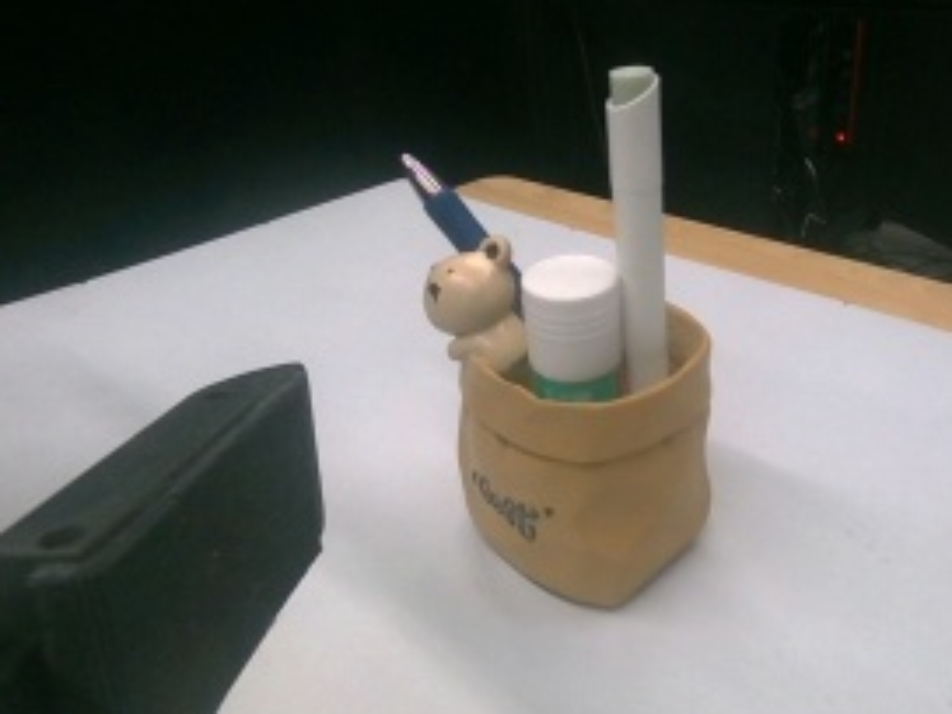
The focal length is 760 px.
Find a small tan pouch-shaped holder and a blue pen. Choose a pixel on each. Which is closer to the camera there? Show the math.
Small tan pouch-shaped holder: pixel (582, 474), depth ≈ 20.8 cm
Blue pen: pixel (446, 208), depth ≈ 23.7 cm
Depths: 20.8 < 23.7
Closer: small tan pouch-shaped holder
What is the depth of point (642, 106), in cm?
17.7
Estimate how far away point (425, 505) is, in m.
0.282
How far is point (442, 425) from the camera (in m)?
0.329
